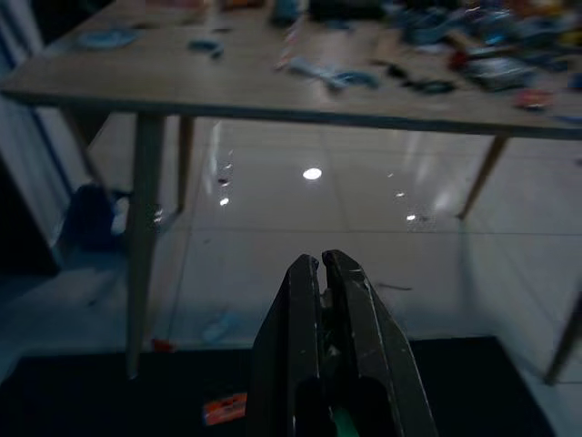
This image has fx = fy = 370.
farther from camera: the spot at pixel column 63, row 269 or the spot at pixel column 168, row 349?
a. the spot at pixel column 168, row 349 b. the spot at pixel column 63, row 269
b. the spot at pixel column 63, row 269
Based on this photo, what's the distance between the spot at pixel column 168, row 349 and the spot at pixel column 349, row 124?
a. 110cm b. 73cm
b. 73cm
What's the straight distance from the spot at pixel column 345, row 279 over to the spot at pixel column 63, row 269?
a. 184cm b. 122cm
b. 122cm
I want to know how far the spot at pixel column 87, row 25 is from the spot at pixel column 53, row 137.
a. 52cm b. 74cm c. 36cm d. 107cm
a. 52cm
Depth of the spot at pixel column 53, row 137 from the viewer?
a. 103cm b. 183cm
a. 103cm
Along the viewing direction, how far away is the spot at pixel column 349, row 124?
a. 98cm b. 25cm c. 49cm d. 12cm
c. 49cm
